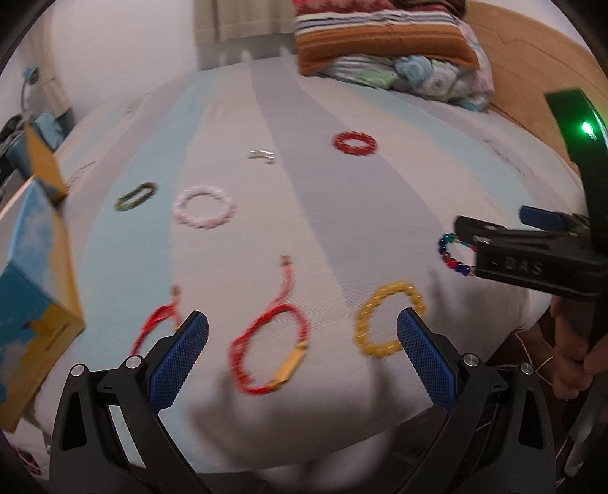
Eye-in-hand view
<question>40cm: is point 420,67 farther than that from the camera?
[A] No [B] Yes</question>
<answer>B</answer>
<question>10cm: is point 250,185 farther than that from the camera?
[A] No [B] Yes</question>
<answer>B</answer>
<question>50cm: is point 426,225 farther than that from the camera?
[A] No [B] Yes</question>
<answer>A</answer>
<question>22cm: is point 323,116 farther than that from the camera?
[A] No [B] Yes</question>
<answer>B</answer>
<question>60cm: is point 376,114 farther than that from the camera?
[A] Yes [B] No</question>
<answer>B</answer>
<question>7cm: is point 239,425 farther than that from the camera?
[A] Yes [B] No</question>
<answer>A</answer>
